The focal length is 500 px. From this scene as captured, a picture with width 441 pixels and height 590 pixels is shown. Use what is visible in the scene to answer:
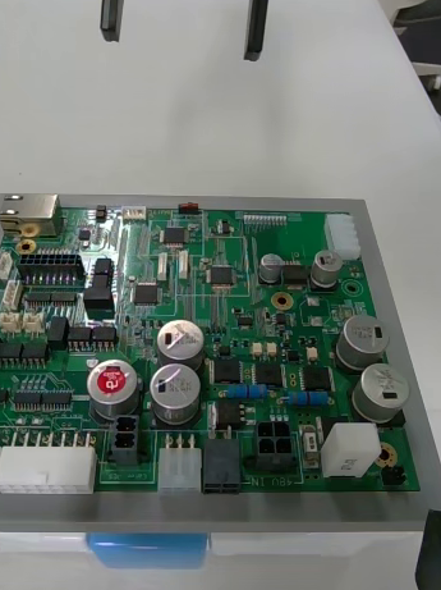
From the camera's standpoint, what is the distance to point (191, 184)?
1.677ft

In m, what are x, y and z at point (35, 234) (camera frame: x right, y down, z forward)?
(-0.088, -0.029, 0.238)

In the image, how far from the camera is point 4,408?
18.7 cm

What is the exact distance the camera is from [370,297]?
0.227m

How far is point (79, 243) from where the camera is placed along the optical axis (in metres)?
0.239

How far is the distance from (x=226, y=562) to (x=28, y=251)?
0.214 meters

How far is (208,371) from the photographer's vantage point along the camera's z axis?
0.200m

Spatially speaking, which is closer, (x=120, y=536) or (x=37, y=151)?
(x=120, y=536)

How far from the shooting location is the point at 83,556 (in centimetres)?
29.7

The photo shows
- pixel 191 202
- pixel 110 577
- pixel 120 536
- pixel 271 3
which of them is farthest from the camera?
pixel 271 3

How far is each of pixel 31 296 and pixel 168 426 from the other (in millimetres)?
86

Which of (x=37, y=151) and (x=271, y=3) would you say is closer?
(x=37, y=151)

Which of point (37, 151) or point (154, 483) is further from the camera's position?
point (37, 151)

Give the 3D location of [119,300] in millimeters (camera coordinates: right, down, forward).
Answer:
(-44, 2, 220)

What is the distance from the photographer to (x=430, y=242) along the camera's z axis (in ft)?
1.551

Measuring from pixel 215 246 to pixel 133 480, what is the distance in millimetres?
115

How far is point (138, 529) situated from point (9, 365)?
0.271 feet

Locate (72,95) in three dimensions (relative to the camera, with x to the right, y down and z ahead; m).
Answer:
(-0.179, -0.241, 0.603)

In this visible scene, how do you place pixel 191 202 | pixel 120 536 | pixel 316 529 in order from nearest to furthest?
1. pixel 316 529
2. pixel 120 536
3. pixel 191 202

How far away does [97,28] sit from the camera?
711mm

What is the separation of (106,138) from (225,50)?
0.247m

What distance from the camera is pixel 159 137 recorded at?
1.830ft

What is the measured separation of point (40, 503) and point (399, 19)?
1762 mm
